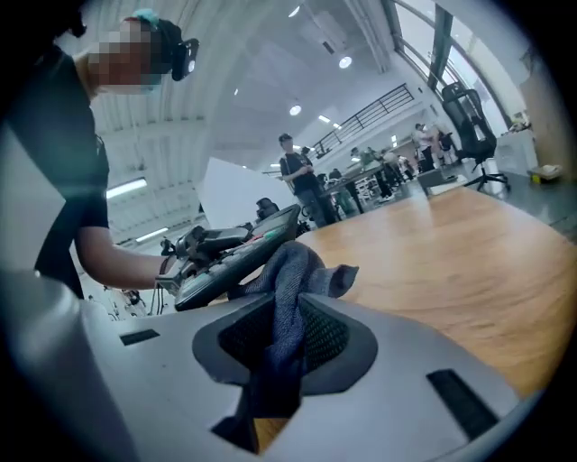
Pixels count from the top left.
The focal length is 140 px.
depth of the dark blue cloth - 0.1 metres.
the surface at (350, 135) z distance from camera - 4.8 metres.
direct distance the surface at (277, 308)–the surface at (355, 113) - 6.9 metres.
